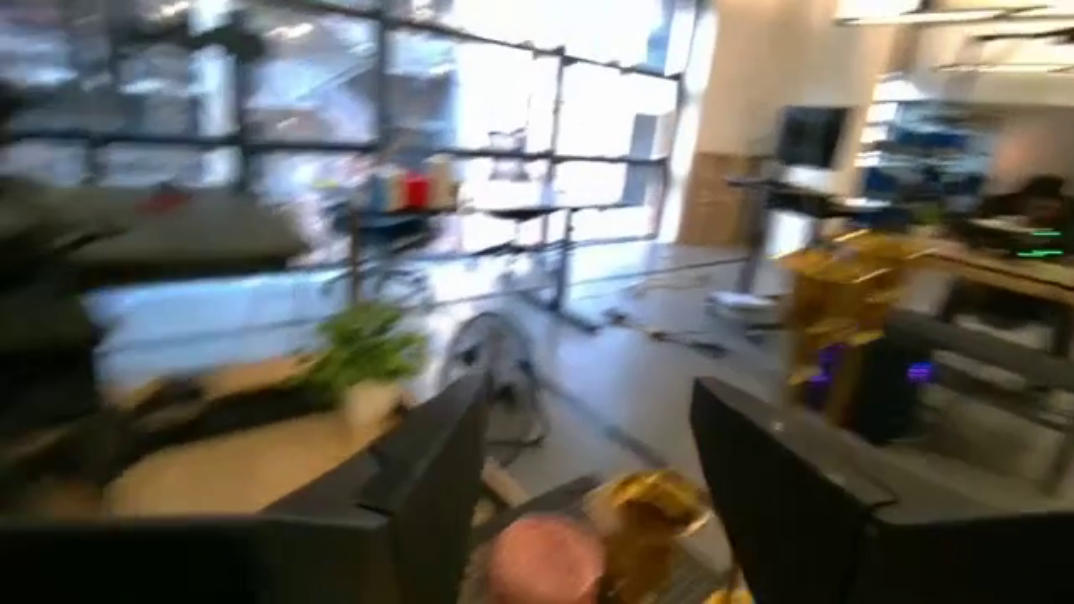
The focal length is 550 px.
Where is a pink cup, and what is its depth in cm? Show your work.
Position in the image: (541, 564)
Endpoints: (490, 558), (603, 558)
Apparent span = 603 − 490 = 113 px
Real span ≈ 6.6 cm
Distance from the camera = focal length × real span ÷ apparent span = 550 × 6.6 ÷ 113 = 32.1 cm
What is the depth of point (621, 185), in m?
5.261
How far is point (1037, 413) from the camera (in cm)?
256.4
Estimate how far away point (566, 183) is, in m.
4.888
